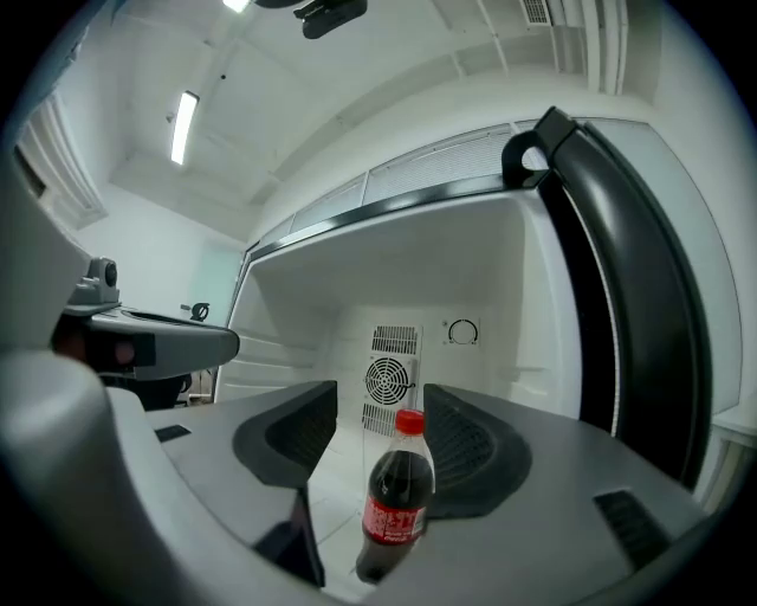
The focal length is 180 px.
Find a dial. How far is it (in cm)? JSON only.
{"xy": [464, 334], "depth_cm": 26.2}
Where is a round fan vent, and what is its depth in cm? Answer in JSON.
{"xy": [388, 385], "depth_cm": 28.9}
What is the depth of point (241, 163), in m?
1.953
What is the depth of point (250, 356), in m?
0.248
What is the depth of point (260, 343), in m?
0.266
